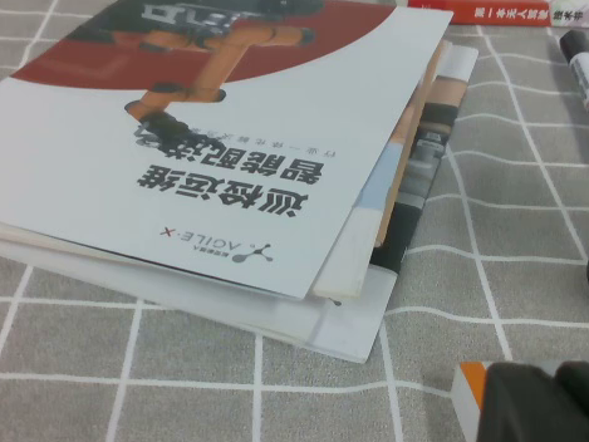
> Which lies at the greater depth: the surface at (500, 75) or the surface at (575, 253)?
The surface at (500, 75)
